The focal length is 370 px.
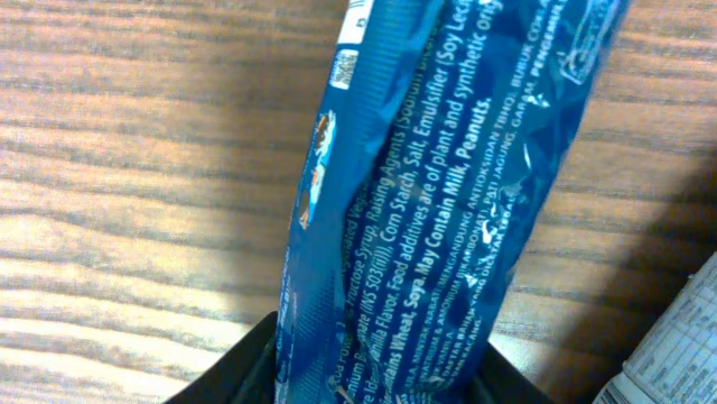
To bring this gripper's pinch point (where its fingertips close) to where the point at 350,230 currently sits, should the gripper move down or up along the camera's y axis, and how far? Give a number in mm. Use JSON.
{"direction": "up", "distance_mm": 29}

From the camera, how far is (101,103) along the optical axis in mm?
96

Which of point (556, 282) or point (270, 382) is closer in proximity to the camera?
point (270, 382)

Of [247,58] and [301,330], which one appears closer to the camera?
[301,330]

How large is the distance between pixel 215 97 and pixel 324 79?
1.13 inches

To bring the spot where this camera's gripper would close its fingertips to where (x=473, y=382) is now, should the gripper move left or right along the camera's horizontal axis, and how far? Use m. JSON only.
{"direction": "right", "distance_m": 0.021}

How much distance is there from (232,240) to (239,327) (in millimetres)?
26

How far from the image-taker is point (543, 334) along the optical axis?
0.100m

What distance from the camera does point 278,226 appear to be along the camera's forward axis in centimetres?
9.9

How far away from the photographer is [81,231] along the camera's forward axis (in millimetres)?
104

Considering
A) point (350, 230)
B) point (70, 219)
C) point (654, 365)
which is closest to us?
point (350, 230)

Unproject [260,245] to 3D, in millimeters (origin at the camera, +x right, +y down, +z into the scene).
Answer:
(-28, 12, 101)

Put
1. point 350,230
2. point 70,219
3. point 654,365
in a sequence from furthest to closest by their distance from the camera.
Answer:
point 70,219
point 654,365
point 350,230

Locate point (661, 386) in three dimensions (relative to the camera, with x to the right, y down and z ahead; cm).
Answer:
(6.5, 4.0, 7.8)

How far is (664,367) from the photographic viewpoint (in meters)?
0.079

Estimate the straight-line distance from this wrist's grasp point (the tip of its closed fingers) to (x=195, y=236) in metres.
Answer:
0.052

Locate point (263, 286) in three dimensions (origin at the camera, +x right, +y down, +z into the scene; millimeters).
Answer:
(-28, 24, 103)

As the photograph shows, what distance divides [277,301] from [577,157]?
0.290ft

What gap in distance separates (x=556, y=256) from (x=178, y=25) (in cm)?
11.4

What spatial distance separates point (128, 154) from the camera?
0.098 m

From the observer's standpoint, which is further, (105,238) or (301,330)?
(105,238)

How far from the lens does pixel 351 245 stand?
6.1 centimetres

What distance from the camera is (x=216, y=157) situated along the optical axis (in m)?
0.097

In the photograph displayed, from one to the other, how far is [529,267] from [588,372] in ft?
0.118

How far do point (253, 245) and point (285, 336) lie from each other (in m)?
0.036

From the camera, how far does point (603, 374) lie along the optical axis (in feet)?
0.331

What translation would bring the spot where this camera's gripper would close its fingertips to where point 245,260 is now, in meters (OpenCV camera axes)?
(-0.031, -0.017, 0.007)
